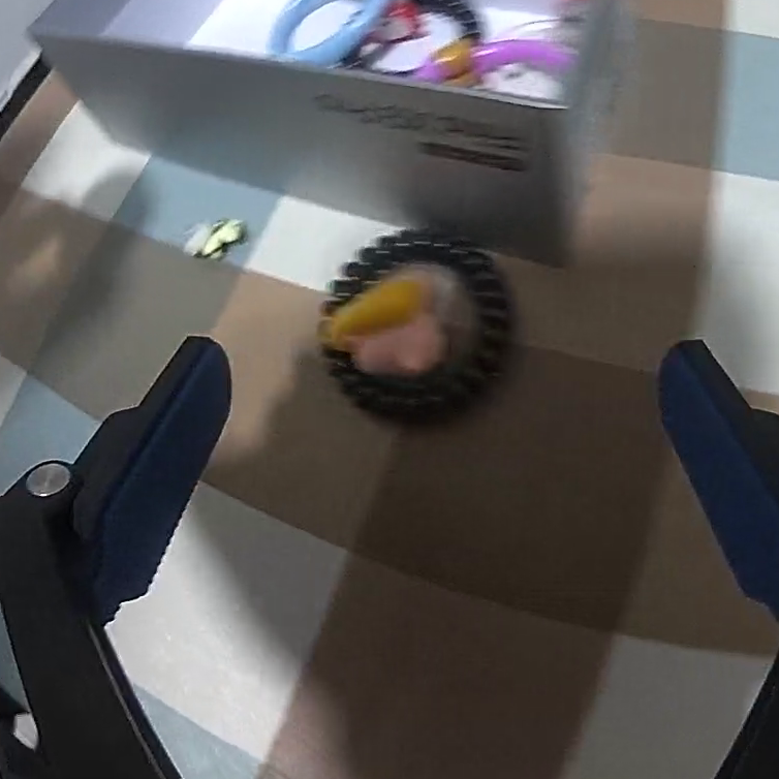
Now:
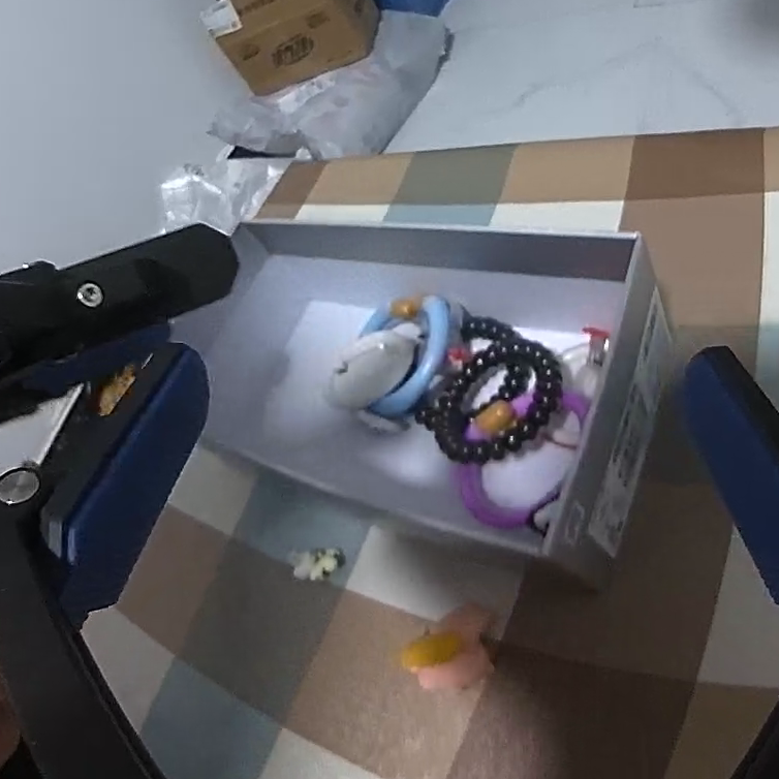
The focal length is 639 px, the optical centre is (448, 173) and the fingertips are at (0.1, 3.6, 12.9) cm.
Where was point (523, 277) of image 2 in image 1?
out of view
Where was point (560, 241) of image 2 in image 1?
out of view
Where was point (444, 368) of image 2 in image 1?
[390, 23]
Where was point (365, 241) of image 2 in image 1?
out of view
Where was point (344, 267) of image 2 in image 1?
out of view
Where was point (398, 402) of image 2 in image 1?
[336, 46]
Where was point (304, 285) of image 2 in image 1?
out of view
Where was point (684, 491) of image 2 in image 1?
[656, 167]
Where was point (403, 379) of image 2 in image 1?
[342, 27]
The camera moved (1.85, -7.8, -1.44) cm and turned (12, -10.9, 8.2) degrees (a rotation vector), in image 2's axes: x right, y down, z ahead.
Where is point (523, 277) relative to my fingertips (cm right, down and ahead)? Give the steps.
Match in image 1: out of view, so can't triangulate
Depth ≈ 21.7 cm
Right of the camera = (x − centre x) × depth ÷ focal length = (523 − 448) × 21.7 ÷ 639 = 2.5 cm
Down from the camera = (y − centre y) × depth ÷ focal length = (277 − 173) × 21.7 ÷ 639 = 3.5 cm
Offset = (right, down, depth) − fingertips = (2.5, 3.5, 21.7) − (0.1, 3.6, 12.9) = (2.4, -0.1, 8.8) cm
Would the fingertips close on that exact spot? no
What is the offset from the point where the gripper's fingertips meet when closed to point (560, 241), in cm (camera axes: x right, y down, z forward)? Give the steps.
Match in image 1: out of view, so can't triangulate
Depth ≈ 19.4 cm
Right of the camera = (x − centre x) × depth ÷ focal length = (560 − 448) × 19.4 ÷ 639 = 3.4 cm
Down from the camera = (y − centre y) × depth ÷ focal length = (241 − 173) × 19.4 ÷ 639 = 2.1 cm
Offset = (right, down, depth) − fingertips = (3.4, 2.1, 19.4) − (0.1, 3.6, 12.9) = (3.3, -1.5, 6.5) cm
Would the fingertips close on that exact spot? no
